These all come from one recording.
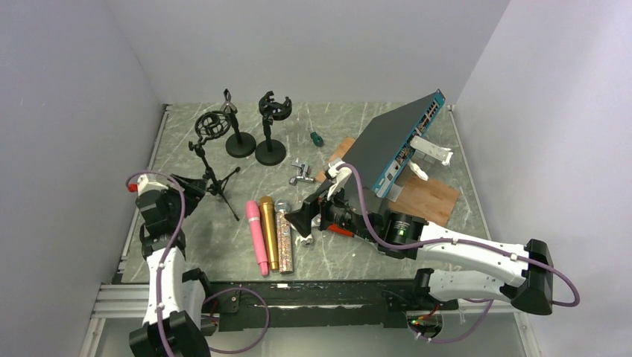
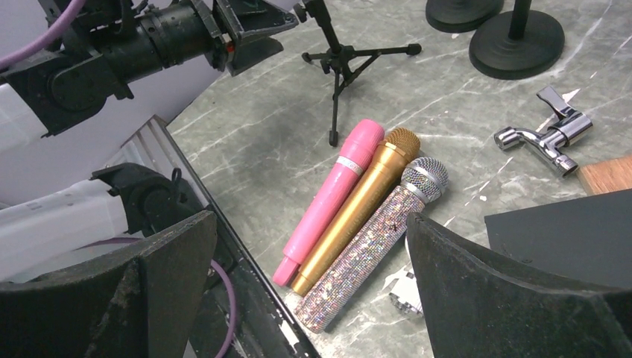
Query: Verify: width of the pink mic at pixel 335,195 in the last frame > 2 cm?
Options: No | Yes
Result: Yes
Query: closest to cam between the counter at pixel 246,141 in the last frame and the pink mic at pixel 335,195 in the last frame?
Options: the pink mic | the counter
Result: the pink mic
